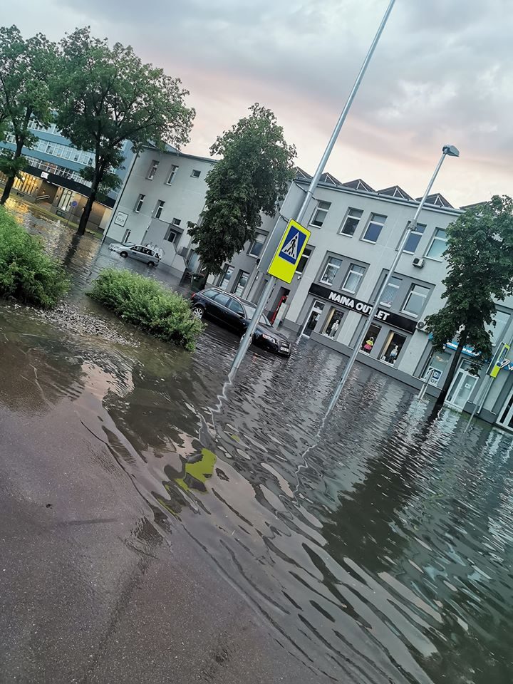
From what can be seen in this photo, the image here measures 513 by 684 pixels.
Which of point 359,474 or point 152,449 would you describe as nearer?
point 152,449

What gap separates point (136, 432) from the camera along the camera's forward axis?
5.59 metres

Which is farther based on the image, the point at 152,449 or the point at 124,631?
the point at 152,449

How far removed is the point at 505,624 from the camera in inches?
184

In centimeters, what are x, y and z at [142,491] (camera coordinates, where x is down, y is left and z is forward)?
(138, 106, 435)

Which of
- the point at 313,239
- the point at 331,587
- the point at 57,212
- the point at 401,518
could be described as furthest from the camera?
the point at 57,212

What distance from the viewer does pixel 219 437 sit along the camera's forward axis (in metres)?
6.53

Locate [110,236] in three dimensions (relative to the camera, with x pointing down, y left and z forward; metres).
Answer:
(-11.34, 15.79, 50.78)

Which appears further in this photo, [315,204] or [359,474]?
[315,204]

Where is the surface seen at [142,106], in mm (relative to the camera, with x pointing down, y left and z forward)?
(-20649, 10028, 41281)

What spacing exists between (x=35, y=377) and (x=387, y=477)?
581cm

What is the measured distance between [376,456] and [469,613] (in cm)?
454

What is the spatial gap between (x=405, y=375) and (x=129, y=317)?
999 inches

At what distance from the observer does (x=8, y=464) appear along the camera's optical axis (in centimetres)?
392

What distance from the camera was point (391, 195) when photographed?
125 feet

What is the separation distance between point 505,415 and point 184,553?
95.2 ft

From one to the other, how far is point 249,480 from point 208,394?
303 centimetres

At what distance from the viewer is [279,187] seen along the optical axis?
35938 mm

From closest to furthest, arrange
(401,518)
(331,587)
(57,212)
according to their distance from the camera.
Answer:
(331,587) < (401,518) < (57,212)

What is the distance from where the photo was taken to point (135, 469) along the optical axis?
4.70 m

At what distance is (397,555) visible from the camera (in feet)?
17.4

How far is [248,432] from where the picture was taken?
24.0 ft

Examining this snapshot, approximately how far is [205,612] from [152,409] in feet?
12.1
